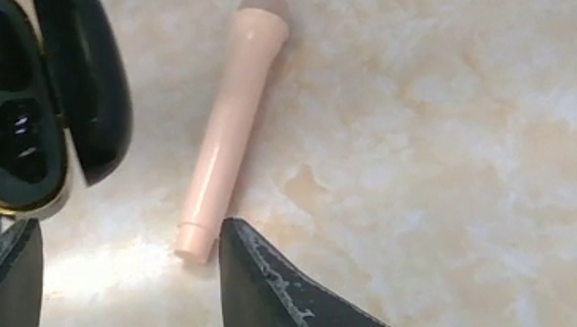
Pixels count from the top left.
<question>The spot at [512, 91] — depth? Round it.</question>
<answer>approximately 0.56 meters</answer>
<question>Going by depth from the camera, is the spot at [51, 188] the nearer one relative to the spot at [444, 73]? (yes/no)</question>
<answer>yes</answer>
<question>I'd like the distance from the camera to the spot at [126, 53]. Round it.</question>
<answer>approximately 0.61 meters</answer>
